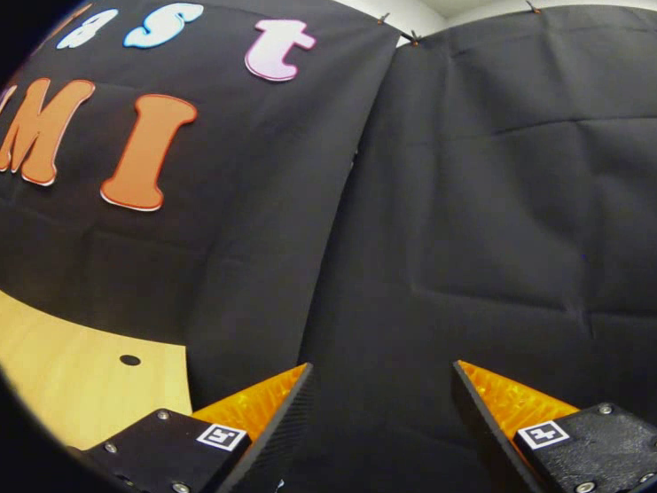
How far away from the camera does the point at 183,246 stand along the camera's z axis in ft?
1.998

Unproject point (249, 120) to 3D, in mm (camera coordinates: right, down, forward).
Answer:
(-207, -345, 619)

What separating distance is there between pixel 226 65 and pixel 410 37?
636 millimetres

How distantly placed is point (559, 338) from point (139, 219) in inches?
32.79

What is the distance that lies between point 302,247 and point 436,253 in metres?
0.312

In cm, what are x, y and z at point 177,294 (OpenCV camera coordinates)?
(-37.4, 13.2, 61.9)

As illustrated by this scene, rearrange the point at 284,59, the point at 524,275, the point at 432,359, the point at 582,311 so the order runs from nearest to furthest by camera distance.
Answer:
the point at 582,311 → the point at 524,275 → the point at 432,359 → the point at 284,59

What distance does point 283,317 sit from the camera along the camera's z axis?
683 millimetres

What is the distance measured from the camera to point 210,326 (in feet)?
2.175

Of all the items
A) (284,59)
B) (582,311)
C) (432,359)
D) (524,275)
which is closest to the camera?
(582,311)

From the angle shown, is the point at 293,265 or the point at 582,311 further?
the point at 293,265

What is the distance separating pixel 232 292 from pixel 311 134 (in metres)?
0.481

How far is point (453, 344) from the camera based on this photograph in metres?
0.436

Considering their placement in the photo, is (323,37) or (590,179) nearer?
(590,179)

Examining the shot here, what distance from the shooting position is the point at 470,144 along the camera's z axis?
47.9 centimetres

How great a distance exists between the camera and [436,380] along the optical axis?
0.444 m

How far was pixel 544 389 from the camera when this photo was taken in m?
0.284

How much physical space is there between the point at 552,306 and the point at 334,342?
20.05 inches

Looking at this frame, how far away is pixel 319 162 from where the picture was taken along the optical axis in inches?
26.12

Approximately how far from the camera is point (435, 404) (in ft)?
1.417

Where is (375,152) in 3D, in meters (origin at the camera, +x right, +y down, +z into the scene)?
(0.115, -0.275, 0.693)

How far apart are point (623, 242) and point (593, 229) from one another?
0.182ft

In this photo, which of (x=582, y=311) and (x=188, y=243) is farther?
(x=188, y=243)
